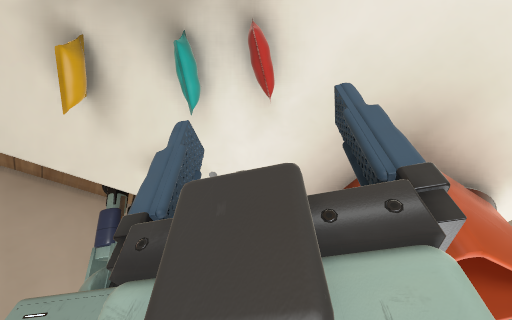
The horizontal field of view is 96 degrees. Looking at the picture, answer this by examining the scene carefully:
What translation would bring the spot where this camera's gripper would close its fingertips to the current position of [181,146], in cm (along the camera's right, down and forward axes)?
(-4.8, 1.9, -2.3)

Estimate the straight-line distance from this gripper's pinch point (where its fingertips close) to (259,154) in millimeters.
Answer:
184

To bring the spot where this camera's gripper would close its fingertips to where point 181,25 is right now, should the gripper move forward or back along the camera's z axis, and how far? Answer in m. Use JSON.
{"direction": "forward", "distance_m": 0.073}

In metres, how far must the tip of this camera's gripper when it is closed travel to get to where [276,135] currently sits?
0.164

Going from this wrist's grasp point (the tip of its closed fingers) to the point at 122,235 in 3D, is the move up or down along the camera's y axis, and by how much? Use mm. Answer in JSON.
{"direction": "down", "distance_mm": 57}

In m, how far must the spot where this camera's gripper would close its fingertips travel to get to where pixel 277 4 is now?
0.137

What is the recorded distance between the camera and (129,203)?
1578 millimetres

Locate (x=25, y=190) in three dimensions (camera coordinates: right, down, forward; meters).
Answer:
(-1.314, 0.174, 1.315)

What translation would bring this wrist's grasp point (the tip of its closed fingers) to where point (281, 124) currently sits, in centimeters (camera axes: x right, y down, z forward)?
(2.9, -2.1, 15.0)

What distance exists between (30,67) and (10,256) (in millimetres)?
1381

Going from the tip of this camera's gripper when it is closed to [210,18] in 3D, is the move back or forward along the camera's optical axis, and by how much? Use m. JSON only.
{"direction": "forward", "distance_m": 0.069}

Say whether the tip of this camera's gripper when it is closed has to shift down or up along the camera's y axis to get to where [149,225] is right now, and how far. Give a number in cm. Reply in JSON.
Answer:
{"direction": "down", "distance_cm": 5.0}

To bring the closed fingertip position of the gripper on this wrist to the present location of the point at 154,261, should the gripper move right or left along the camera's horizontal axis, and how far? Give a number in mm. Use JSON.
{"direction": "left", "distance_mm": 36}

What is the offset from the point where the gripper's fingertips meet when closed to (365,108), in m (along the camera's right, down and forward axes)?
(0.050, 0.001, -0.042)

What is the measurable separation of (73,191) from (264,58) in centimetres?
170.9

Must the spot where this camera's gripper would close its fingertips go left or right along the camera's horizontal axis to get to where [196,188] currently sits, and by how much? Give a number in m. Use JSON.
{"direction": "left", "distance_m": 0.019}

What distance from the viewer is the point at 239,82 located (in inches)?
10.54

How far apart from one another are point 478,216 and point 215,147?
0.353 m

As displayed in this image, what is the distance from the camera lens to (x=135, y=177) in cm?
36.6

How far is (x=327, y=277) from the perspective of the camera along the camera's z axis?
55mm
